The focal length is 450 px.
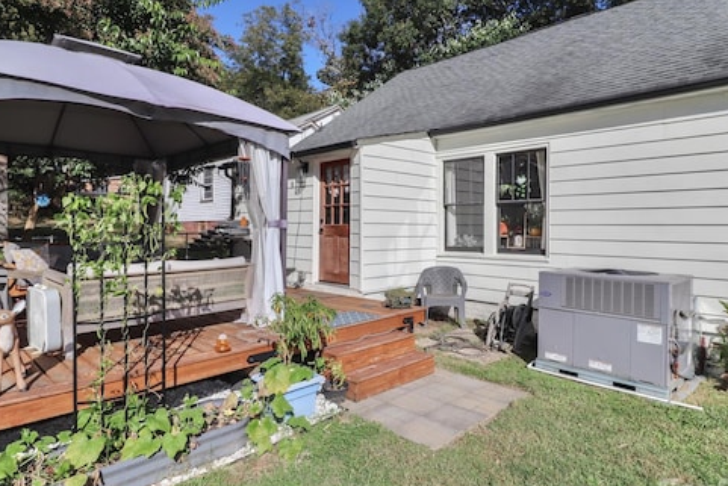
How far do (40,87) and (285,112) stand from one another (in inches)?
928

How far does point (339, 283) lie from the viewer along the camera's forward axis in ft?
23.8

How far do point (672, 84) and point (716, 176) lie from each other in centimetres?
111

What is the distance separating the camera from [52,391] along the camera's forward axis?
272 cm

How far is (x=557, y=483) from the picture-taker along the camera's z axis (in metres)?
2.80

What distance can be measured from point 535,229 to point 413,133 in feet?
7.68

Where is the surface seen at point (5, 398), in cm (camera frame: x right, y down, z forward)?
(-216, 94, 255)

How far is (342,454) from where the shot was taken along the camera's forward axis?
3053 mm

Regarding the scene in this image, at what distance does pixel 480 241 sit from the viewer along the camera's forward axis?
7.22 metres

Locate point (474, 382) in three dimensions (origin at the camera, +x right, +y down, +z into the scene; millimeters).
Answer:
(1088, 1391, 4570)

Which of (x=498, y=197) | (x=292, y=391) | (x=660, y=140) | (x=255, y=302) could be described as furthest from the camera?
(x=498, y=197)

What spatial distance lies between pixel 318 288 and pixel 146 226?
460 cm

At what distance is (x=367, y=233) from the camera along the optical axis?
6.74 m

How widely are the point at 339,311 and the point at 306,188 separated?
3050 millimetres

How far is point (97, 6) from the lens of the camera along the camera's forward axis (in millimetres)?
7972

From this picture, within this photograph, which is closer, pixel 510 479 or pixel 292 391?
pixel 510 479

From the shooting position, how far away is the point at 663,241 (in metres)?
5.45

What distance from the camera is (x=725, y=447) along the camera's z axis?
3342 mm

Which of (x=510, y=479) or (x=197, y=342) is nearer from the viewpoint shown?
(x=510, y=479)

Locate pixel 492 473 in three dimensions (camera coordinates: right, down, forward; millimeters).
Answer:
(803, 1454, 2899)

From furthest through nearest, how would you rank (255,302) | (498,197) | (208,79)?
(208,79), (498,197), (255,302)

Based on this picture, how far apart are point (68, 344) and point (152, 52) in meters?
6.76

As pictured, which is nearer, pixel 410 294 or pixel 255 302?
pixel 255 302
